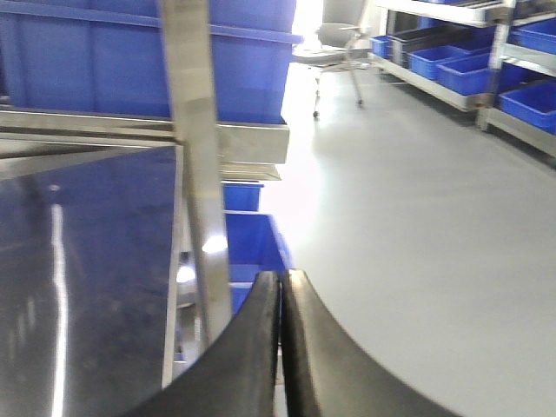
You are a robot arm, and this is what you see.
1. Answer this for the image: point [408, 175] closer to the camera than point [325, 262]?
No
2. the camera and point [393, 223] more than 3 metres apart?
No
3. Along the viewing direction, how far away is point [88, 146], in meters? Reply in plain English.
From the lens, point [88, 146] is about 0.66 metres away.
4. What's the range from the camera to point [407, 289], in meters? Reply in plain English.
From the viewpoint of this photo, point [407, 289] is 1.55 metres away.
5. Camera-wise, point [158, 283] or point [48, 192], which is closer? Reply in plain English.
For point [158, 283] versus point [48, 192], closer to the camera is point [158, 283].
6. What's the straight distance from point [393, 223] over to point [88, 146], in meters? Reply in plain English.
A string stretched from point [393, 223] to point [88, 146] would measure 1.54 metres.
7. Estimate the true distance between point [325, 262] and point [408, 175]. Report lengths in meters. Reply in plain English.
From point [325, 262] to point [408, 175] it is 0.96 metres.
